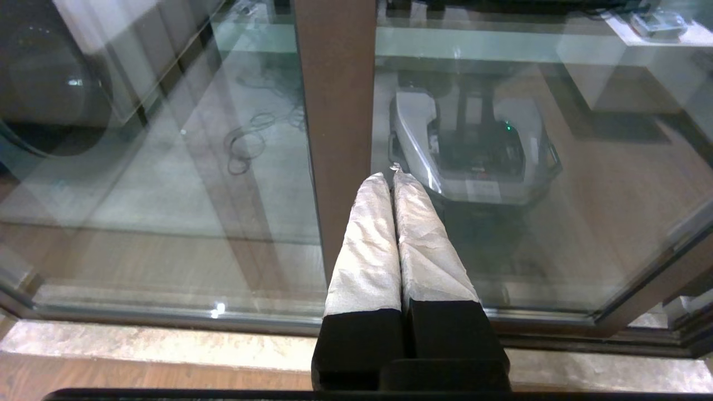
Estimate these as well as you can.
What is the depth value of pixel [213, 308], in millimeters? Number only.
742

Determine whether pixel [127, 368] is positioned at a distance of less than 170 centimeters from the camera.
Yep.

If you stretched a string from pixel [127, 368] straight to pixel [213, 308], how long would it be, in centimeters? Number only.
18.7

